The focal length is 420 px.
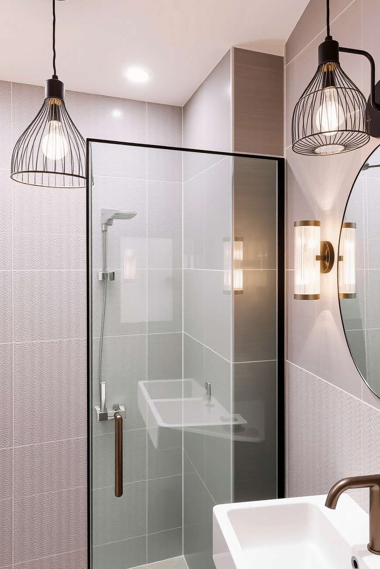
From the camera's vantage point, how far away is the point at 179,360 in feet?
5.25

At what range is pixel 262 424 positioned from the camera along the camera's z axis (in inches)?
70.0

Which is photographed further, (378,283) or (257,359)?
(257,359)

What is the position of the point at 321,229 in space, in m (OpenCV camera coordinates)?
(0.48, -0.20, 1.54)

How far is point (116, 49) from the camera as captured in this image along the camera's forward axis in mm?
1864

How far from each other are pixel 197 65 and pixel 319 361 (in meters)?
1.42

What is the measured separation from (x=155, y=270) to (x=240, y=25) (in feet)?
3.32

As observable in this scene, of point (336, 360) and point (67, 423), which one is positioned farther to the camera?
point (67, 423)

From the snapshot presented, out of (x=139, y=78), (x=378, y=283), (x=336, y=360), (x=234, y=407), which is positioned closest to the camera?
(x=378, y=283)

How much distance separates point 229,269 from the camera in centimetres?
170

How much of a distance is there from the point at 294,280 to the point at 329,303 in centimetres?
18

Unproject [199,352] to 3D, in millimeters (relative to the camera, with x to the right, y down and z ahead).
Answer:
(37, 266, 1635)

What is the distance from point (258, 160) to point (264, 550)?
1.44m

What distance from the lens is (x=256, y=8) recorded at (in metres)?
1.59

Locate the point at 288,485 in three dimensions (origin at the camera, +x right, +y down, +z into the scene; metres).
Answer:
(0.43, 0.87, 1.80)

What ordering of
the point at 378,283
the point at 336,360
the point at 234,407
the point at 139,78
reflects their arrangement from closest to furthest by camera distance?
the point at 378,283, the point at 336,360, the point at 234,407, the point at 139,78

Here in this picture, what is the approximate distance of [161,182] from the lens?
1575 mm

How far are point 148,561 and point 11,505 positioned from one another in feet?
3.23

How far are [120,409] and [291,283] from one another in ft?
2.82

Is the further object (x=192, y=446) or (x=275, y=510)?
(x=192, y=446)

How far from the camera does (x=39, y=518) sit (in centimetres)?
220

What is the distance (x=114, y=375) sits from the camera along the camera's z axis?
153 centimetres

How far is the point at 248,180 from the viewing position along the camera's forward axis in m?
1.73
